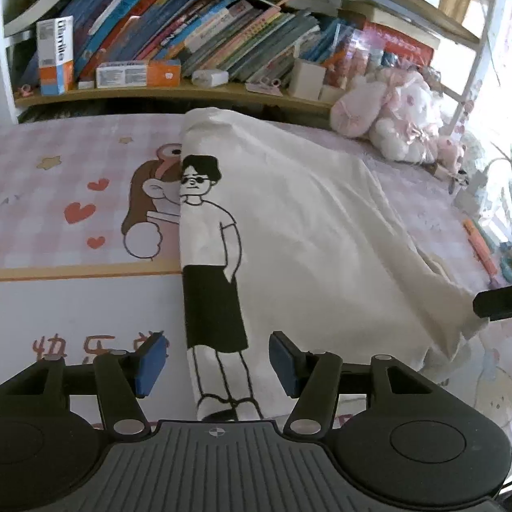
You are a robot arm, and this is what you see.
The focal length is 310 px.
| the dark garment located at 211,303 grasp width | 3.7 centimeters. |
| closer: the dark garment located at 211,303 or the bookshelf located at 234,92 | The dark garment. |
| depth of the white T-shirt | 25.4 centimeters. |
